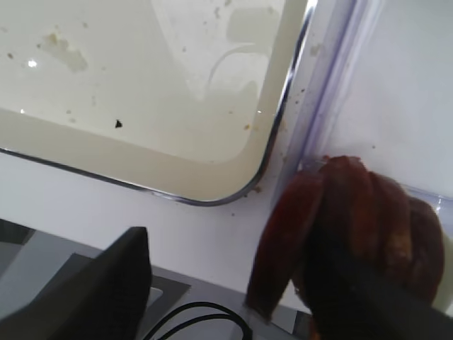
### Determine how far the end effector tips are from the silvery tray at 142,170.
About 2.6 inches.

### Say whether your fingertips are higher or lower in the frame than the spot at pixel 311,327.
Higher.

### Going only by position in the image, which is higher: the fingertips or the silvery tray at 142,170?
The silvery tray at 142,170.

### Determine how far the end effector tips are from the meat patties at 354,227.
About 1.7 inches.

